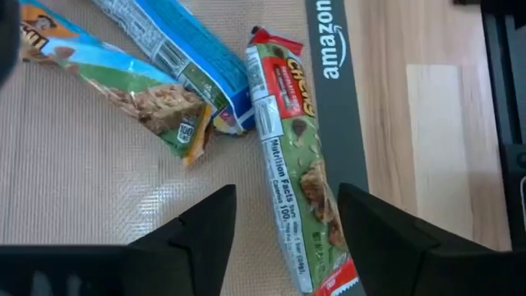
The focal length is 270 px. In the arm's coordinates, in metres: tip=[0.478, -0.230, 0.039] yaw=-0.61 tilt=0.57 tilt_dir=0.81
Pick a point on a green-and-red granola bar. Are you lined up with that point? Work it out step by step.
Green-and-red granola bar: at (289, 156)
Going straight down, the gripper lands at: (284, 198)
Error right in the image ≈ 0.003 m
Error up in the image ≈ 0.019 m
Image right, in the arm's axes = (cos(yaw), sin(yaw)) = (cos(-0.61), sin(-0.61)) = (0.820, -0.573)
Image up, in the arm's axes = (-sin(yaw), cos(yaw)) = (0.573, 0.820)
Move = error right · image right + error up · image up = 0.003 · (0.820, -0.573) + 0.019 · (0.573, 0.820) = (0.013, 0.014) m
Target = tip + move = (0.478, -0.230) + (0.013, 0.014) = (0.491, -0.216) m
Distance to move = √(0.013² + 0.014²) = 0.019 m
Lined up (within 0.02 m)? 0.019 < 0.02, so yes
